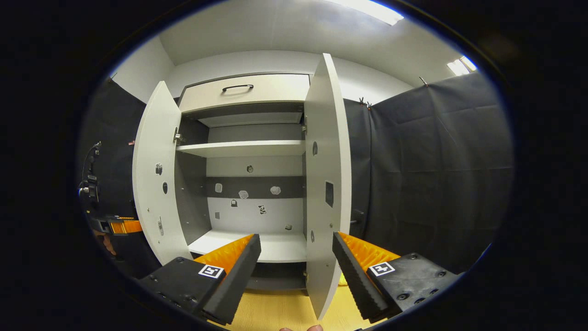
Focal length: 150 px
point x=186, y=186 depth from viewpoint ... 300 millimeters
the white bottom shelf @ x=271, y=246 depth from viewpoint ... 352 millimeters
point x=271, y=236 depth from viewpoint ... 422 millimeters
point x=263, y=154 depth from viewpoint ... 416 millimeters
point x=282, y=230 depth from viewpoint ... 457 millimeters
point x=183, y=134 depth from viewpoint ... 271 millimeters
